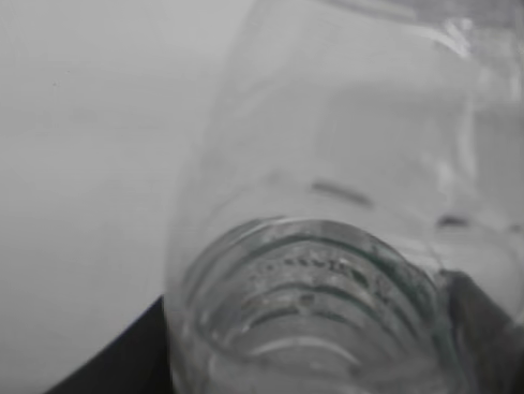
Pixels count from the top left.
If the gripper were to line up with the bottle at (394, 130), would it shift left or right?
Right for the bottle at (394, 130).
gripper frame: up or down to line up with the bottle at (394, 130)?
Move the gripper down.
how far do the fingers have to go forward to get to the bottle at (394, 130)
I'd say 0.215 metres.
